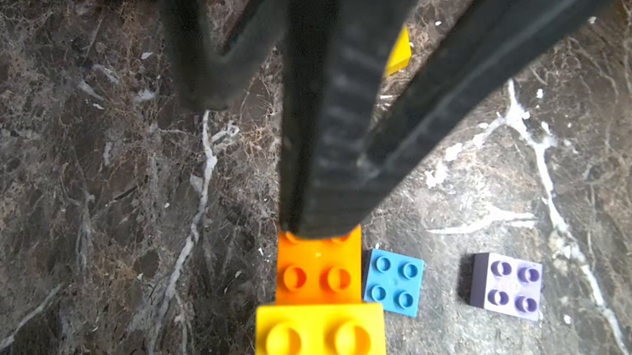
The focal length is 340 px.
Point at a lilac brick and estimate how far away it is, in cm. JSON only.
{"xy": [507, 279], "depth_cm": 19.9}
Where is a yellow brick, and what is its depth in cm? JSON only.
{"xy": [321, 345], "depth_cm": 8.1}
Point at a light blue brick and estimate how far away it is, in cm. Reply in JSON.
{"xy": [394, 272], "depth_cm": 20.1}
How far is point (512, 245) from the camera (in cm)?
22.2
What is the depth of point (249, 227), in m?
0.227
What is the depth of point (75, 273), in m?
0.223
